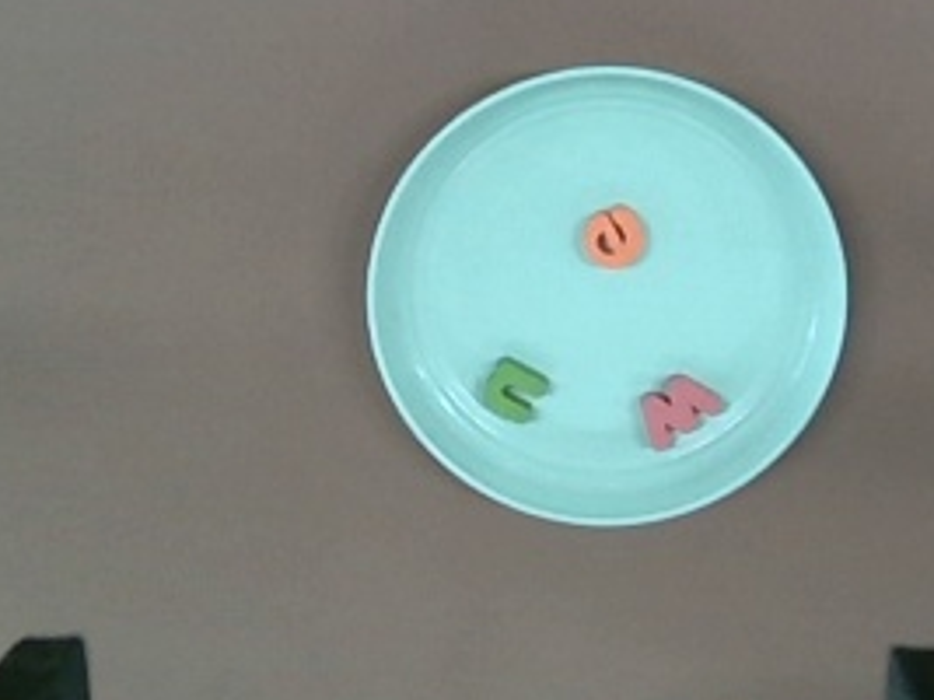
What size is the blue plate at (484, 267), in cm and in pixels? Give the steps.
Real size: about 19.8 cm
Edges: (369, 295), (844, 295)
Size in the image = 844 - 369 = 475 px
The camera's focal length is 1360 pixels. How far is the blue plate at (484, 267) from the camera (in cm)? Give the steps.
Distance from the camera = focal length * real size / size in the image = 1360 * 19.8 / 475 = 56.7 cm
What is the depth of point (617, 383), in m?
0.590
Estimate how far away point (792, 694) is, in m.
0.627
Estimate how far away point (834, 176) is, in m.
0.573
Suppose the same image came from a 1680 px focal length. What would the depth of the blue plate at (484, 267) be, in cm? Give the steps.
Distance from the camera = focal length * real size / size in the image = 1680 * 19.8 / 475 = 70.0 cm
